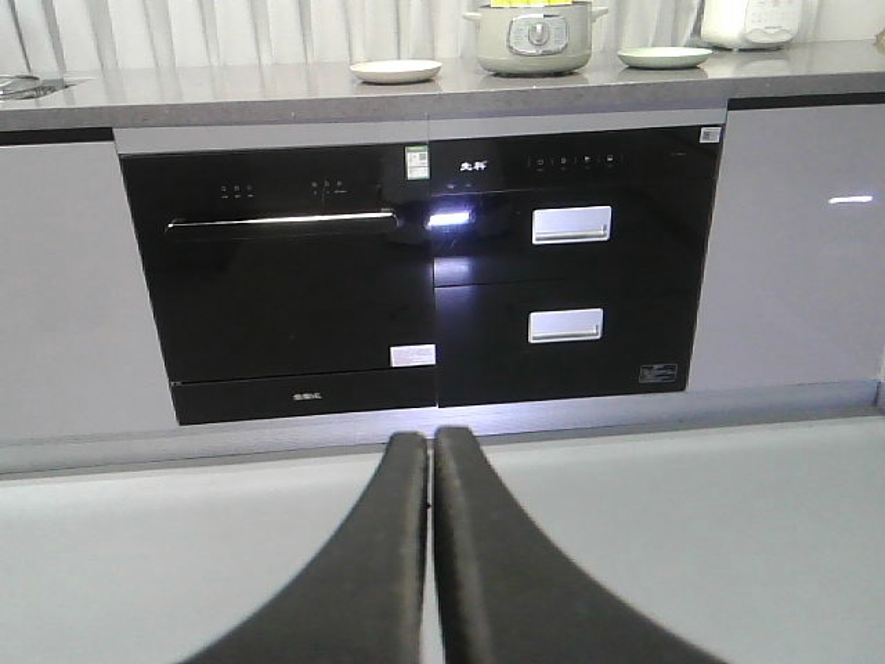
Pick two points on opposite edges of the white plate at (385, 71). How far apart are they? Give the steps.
True size ≈ 16.9 cm
Endpoints: (353, 71), (436, 71)
Size in pixels = 436 − 353 = 83 px
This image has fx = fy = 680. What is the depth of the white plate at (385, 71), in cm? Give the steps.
Depth = focal length × true size ÷ size in pixels = 680 × 16.9 ÷ 83 = 138.5 cm
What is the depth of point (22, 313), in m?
1.385
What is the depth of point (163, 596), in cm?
123.0
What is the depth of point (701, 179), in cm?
138.8
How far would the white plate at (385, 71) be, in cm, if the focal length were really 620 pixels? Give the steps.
Depth = focal length × true size ÷ size in pixels = 620 × 16.9 ÷ 83 = 126.2 cm
